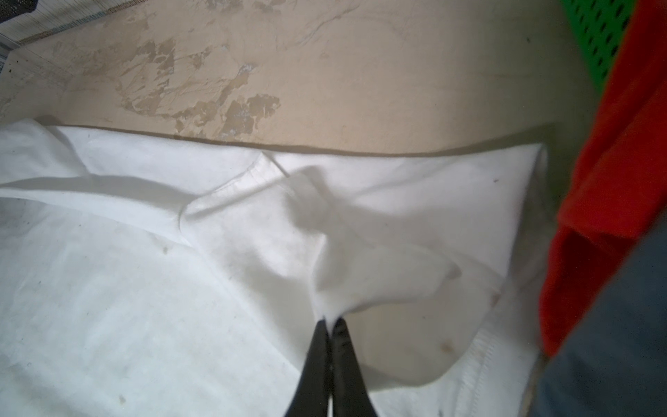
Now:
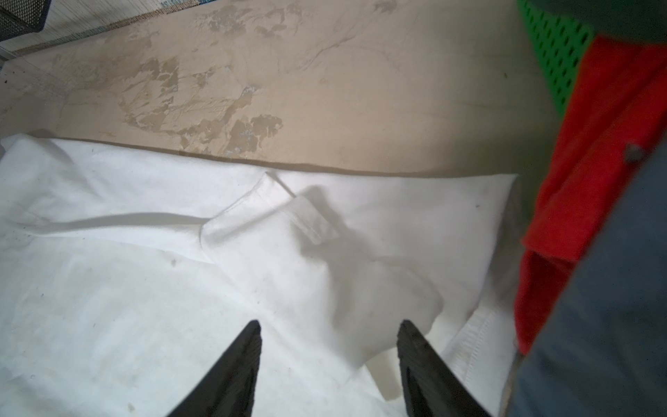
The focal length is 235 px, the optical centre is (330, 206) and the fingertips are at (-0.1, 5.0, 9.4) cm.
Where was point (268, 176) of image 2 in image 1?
[264, 156]
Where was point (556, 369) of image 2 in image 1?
[592, 375]
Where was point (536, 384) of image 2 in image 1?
[565, 392]
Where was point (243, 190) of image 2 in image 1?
[235, 172]
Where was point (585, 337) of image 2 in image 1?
[637, 337]
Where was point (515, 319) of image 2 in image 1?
[540, 314]
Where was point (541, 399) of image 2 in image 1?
[571, 410]
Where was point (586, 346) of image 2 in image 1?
[638, 348]
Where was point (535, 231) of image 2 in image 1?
[575, 202]
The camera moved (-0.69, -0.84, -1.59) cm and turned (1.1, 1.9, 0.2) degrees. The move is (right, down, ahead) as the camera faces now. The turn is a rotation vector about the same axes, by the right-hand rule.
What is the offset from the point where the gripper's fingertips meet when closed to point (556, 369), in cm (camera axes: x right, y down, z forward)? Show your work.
Same point in image 1: (592, 375)
Lens distortion: small
Corrected for the turn = (592, 375) rotated by (-1.1, -1.9, -0.2) degrees = (579, 375)
Parallax in x = 579 - 556 = 23 px
Pixels from centre = 579 - 330 = 249 px
Depth = (focal length · move right - pixels from centre · move ahead) / parallax = (235 · (-0.69) - 249 · (-1.59)) / 23 = (-162.15 - (-395.91)) / 23 = 233.76 / 23 = 10.2 cm
Right of the camera ≈ 9.9 cm
Down from the camera ≈ 6.7 cm
Offset = (right, down, depth) - fingertips = (9.9, 6.7, 10.2) - (-0.1, 5.0, 9.4) = (10.0, 1.7, 0.8) cm
Between the fingers? no
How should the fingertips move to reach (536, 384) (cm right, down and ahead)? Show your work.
Same point in image 1: (565, 392)
Lens distortion: small
Corrected for the turn = (565, 392) rotated by (-1.1, -1.9, -0.2) degrees = (554, 393)
Parallax in x = 554 - 536 = 18 px
Pixels from centre = 554 - 330 = 224 px
Depth = (focal length · move right - pixels from centre · move ahead) / parallax = (235 · (-0.69) - 224 · (-1.59)) / 18 = (-162.15 - (-356.16)) / 18 = 194.01 / 18 = 10.8 cm
Right of the camera ≈ 9.6 cm
Down from the camera ≈ 7.7 cm
Offset = (right, down, depth) - fingertips = (9.6, 7.7, 10.8) - (-0.1, 5.0, 9.4) = (9.7, 2.7, 1.4) cm
Between the fingers? no
